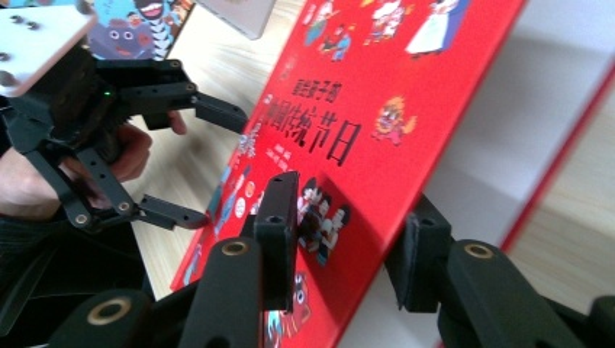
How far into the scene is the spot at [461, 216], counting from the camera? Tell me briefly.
Relative to the camera, the spot at [461, 216] sits at a depth of 0.127 m.
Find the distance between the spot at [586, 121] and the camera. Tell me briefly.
From where the picture was taken, the spot at [586, 121] is about 0.108 m away.
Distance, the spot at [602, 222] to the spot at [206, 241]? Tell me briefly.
Straight-line distance, the spot at [602, 222] to the spot at [206, 241]: 0.192 m.
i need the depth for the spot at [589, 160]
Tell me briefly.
Along the camera's viewing axis, the spot at [589, 160] is 0.105 m out.
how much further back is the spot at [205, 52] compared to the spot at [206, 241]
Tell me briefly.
The spot at [205, 52] sits deeper in the scene than the spot at [206, 241], by 0.127 m.
